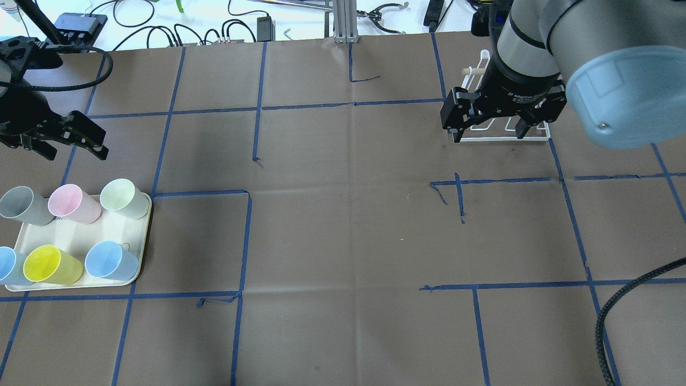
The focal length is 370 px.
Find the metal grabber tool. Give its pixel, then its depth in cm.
(375, 15), 121.0 cm
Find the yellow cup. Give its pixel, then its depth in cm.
(47, 264), 80.7 cm
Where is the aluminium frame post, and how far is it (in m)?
(345, 31), 1.033 m
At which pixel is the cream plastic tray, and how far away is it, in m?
(108, 251), 0.802 m
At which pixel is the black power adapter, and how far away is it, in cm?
(265, 26), 121.6 cm
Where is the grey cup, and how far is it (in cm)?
(19, 202), 85.9 cm
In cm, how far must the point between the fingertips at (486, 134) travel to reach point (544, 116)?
8.1
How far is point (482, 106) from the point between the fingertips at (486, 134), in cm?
9.6
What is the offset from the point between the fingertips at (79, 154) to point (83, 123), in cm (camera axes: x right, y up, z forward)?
6.5, 3.6, -8.4
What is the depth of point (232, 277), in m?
0.810
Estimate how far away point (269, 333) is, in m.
0.763
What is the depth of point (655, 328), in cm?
72.9
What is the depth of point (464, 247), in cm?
81.0
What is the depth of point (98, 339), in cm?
77.0
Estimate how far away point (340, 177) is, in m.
0.900
